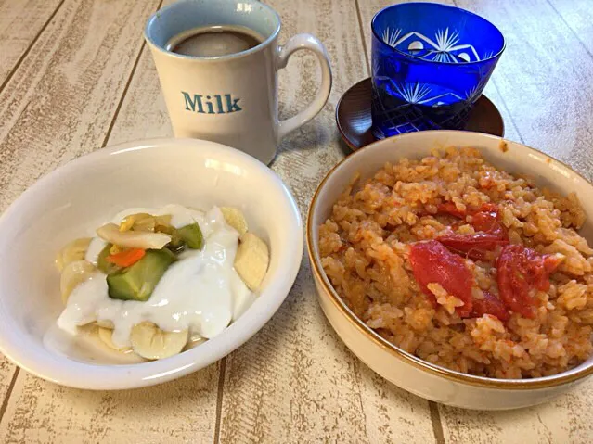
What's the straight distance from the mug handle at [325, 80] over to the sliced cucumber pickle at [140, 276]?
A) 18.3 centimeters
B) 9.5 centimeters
A) 18.3 centimeters
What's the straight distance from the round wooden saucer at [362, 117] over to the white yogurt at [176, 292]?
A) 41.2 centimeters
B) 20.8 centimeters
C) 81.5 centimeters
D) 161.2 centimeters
B) 20.8 centimeters
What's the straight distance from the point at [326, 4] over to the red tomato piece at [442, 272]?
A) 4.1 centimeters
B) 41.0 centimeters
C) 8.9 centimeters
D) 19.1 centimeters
B) 41.0 centimeters
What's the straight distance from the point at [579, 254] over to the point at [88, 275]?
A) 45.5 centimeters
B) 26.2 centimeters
B) 26.2 centimeters
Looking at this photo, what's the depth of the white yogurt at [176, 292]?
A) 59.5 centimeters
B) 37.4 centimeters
B) 37.4 centimeters
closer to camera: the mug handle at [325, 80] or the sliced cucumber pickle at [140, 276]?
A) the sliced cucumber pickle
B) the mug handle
A) the sliced cucumber pickle
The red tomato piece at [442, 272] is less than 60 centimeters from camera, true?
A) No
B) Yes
B) Yes
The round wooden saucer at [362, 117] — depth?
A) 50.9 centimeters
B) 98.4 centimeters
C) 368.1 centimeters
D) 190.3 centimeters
A) 50.9 centimeters
